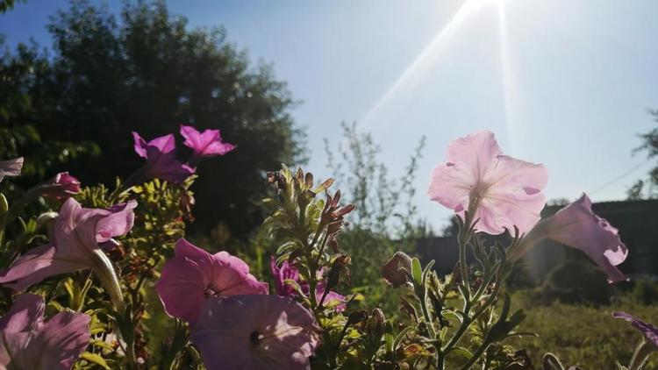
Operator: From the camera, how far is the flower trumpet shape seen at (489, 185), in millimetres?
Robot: 505 millimetres.
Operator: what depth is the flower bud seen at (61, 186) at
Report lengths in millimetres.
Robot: 560 millimetres.
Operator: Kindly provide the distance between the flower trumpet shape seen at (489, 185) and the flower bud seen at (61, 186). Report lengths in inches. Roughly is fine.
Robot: 11 inches.
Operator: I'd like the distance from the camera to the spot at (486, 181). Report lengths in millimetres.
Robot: 505 millimetres.
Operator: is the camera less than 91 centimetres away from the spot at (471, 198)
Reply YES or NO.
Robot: YES.
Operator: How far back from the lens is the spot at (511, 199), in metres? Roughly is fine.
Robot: 0.50 metres.
